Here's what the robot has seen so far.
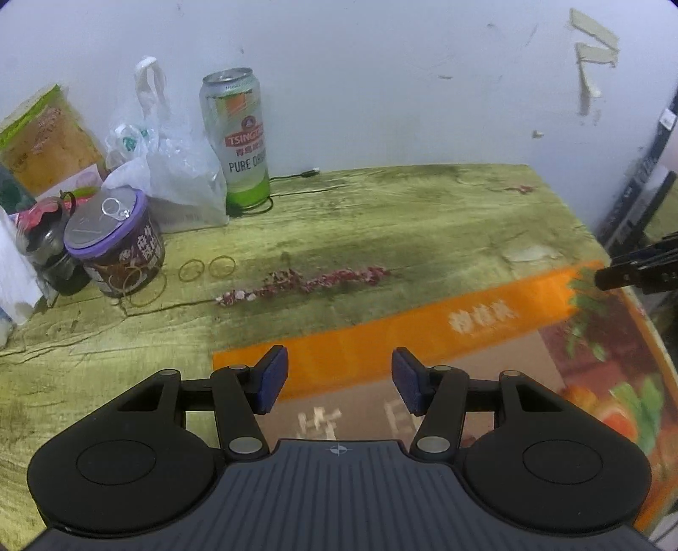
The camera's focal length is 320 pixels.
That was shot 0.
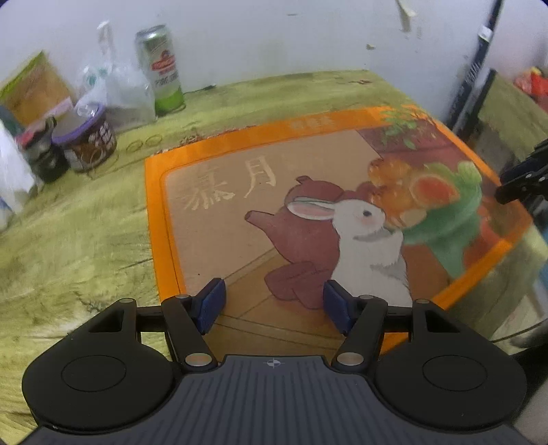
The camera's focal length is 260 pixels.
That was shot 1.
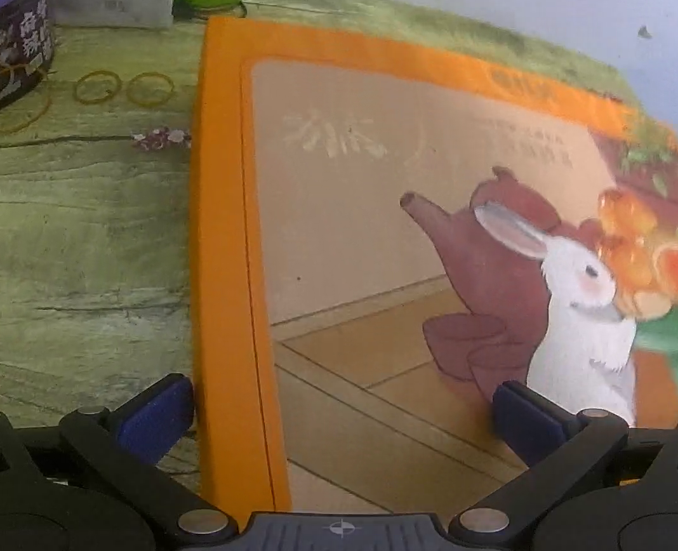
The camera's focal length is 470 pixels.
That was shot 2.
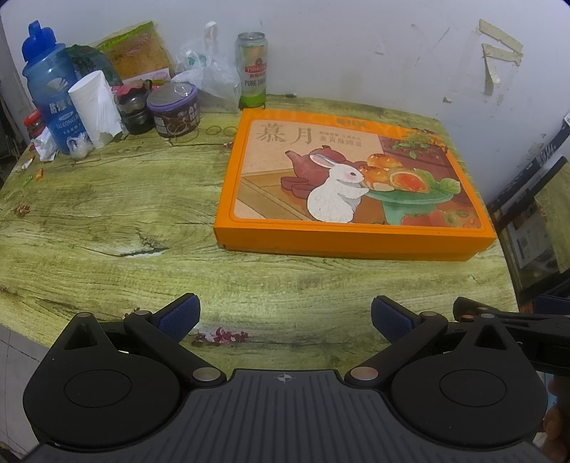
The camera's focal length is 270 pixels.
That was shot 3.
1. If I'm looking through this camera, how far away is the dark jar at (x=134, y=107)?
41.9 cm.
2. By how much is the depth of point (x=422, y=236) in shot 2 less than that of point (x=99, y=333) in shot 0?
7.5 cm.
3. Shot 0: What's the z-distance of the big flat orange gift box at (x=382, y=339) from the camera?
19.8 cm.
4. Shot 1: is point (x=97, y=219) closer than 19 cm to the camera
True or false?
False.
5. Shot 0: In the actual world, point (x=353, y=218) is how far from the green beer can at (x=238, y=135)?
15.8 cm.
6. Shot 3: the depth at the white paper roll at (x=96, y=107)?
37.7 cm.
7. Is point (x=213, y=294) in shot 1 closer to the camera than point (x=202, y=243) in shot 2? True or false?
True.
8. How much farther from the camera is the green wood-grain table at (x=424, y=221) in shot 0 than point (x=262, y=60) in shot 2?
17.0 cm.
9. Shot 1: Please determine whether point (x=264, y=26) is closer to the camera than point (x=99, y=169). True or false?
False.
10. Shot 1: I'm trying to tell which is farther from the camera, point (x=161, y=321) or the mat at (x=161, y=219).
The mat at (x=161, y=219).
